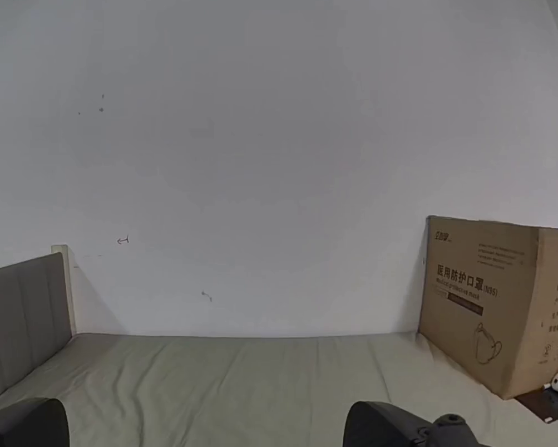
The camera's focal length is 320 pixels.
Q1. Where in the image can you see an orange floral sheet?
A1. This image doesn't seem to have an orange floral sheet in it.

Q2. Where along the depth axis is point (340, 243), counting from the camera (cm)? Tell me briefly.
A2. Maybe 123.6 cm.

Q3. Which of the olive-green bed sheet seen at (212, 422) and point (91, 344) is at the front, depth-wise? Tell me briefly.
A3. The olive-green bed sheet seen at (212, 422), I think.

